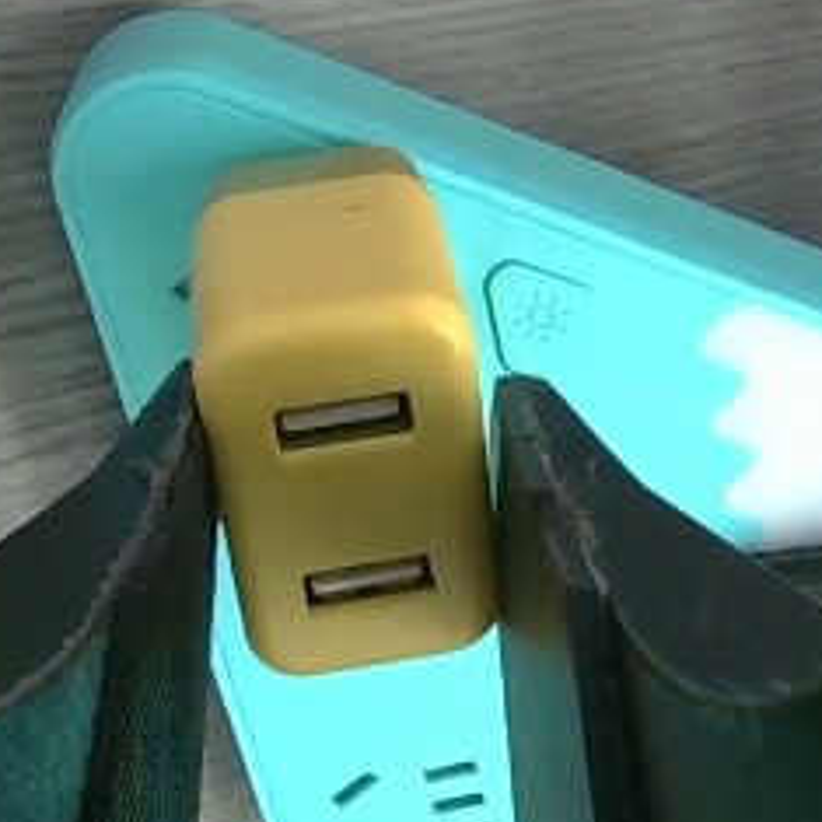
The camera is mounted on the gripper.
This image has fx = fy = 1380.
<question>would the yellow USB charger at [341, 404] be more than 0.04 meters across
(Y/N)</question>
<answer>N</answer>
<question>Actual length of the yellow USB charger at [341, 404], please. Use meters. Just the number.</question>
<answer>0.05</answer>
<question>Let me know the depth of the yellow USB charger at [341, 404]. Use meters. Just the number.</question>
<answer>0.13</answer>
